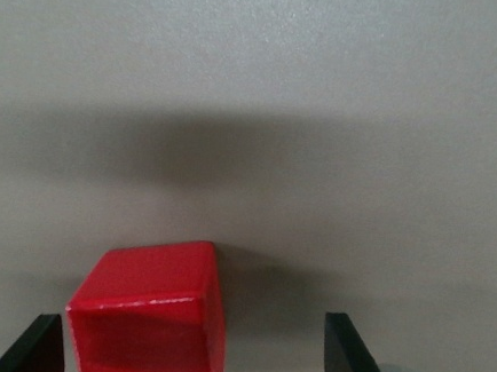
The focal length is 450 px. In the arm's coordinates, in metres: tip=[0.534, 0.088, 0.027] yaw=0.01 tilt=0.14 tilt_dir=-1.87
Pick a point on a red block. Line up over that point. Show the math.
Red block: pixel (151, 340)
Going straight down, the gripper lands at: (194, 323)
Offset right in the image ≈ -0.013 m
Offset up in the image ≈ 0.004 m
Image right, in the arm's axes = (cos(yaw), sin(yaw)) = (cos(0.01), sin(0.01)) = (1.000, 0.010)
Image up, in the arm's axes = (-sin(yaw), cos(yaw)) = (-0.010, 1.000)
Move = offset right × image right + offset up × image up = -0.013 × (1.000, 0.010) + 0.004 × (-0.010, 1.000) = (-0.013, 0.004) m
Target = tip + move = (0.534, 0.088) + (-0.013, 0.004) = (0.521, 0.092) m
Length of the move = √((-0.013)² + 0.004²) = 0.014 m
Lined up before moving (within 0.02 m)? 0.014 < 0.02, so yes
